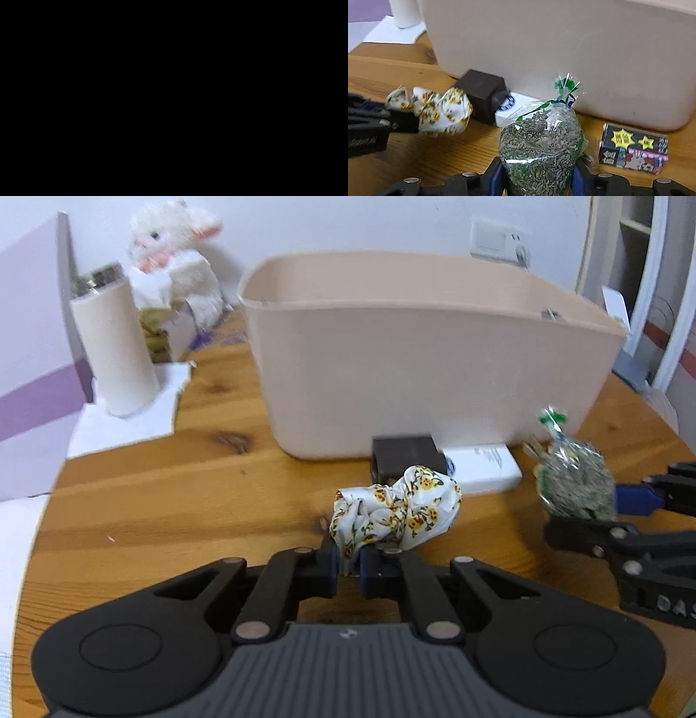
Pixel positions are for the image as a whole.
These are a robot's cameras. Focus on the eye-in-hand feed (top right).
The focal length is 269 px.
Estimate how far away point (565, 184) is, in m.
0.128
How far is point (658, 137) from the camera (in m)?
0.193
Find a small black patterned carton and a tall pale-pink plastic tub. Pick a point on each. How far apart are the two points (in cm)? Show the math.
Small black patterned carton: at (634, 148), depth ~ 18.8 cm
Tall pale-pink plastic tub: at (575, 51), depth ~ 19.3 cm
Difference in the image plane ~ 8.4 cm
Depth difference = 19.3 - 18.8 = 0.5 cm
Total distance = sqrt(difference in the image plane**2 + depth difference**2) = sqrt(8.4**2 + 0.5**2) = 8.4 cm
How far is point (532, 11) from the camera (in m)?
0.182
